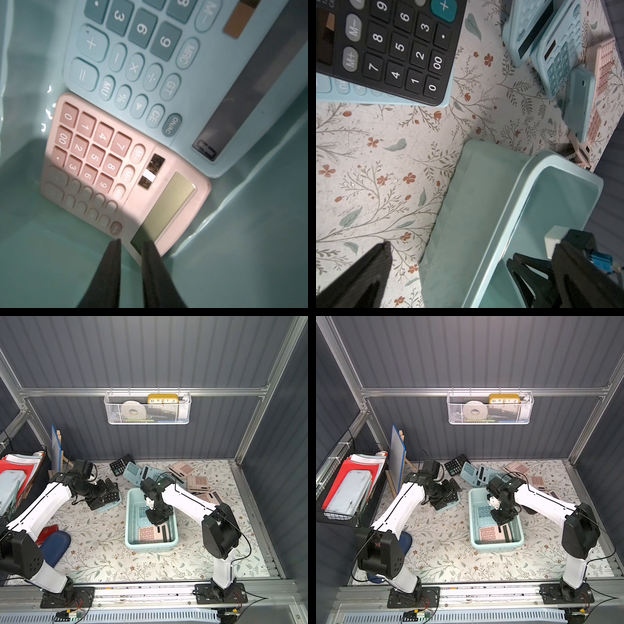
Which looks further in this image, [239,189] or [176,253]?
[176,253]

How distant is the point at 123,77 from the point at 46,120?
0.085m

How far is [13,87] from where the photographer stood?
11.8cm

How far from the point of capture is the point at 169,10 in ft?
0.339

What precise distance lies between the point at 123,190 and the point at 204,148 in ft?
0.256

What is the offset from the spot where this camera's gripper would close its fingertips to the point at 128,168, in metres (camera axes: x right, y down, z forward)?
(-0.011, -0.037, 0.053)

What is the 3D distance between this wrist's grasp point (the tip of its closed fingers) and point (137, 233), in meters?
0.081

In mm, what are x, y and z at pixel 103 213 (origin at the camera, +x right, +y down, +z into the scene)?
(-53, 57, 175)

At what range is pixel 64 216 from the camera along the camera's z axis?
0.181 metres

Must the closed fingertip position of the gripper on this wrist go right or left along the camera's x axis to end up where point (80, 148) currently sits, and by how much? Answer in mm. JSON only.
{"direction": "left", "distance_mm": 54}

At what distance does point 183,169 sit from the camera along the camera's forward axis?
13.9 centimetres

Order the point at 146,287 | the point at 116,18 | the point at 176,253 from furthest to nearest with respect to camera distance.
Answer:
1. the point at 176,253
2. the point at 116,18
3. the point at 146,287

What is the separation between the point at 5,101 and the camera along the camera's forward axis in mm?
120

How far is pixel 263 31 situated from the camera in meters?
0.104

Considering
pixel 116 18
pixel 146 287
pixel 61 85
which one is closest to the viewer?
pixel 146 287

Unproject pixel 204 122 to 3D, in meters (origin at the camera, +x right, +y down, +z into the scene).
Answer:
(0.035, -0.021, 0.127)

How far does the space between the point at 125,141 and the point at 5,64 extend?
98mm

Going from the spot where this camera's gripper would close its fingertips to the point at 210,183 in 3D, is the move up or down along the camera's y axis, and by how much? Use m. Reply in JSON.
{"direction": "up", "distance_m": 0.028}

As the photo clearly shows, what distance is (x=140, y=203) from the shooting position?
6.31 inches

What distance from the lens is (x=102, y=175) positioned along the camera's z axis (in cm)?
15.4

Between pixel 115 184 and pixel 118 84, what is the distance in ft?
0.272

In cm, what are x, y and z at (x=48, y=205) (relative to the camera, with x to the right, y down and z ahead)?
(-11.7, 5.3, 17.8)

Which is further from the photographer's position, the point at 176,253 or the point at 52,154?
the point at 176,253

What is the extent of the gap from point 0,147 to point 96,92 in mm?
99

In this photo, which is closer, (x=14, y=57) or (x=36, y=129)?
(x=14, y=57)

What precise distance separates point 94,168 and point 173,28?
0.117 metres

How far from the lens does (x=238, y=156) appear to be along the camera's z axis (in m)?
0.130
